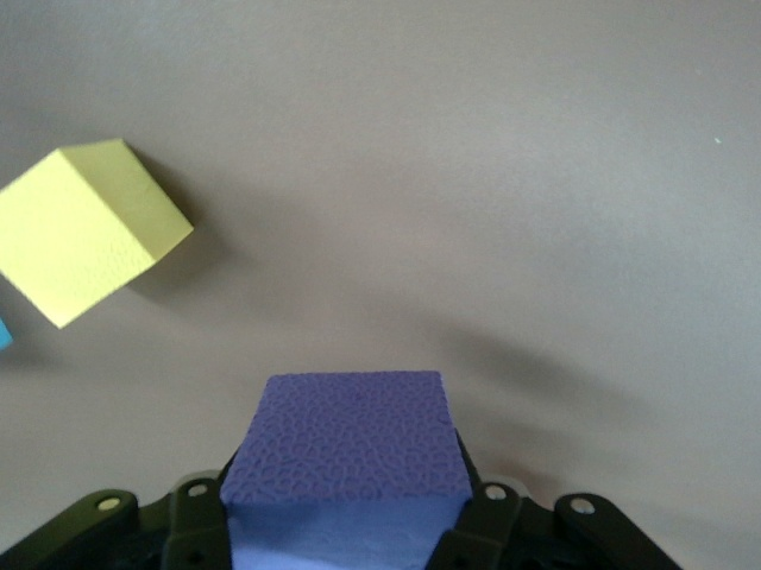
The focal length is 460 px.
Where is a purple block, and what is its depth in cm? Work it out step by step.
Position in the image: (347, 477)
Edges: (230, 470), (465, 470)
Size in the image = 465 - 230 = 235 px
Physical size: about 5.8 cm
Distance = focal length * physical size / size in the image = 460 * 5.8 / 235 = 11.4 cm
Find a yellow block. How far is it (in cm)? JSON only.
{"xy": [88, 220], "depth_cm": 20.0}
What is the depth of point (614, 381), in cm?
33.3
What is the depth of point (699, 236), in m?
0.295
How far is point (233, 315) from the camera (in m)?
0.291
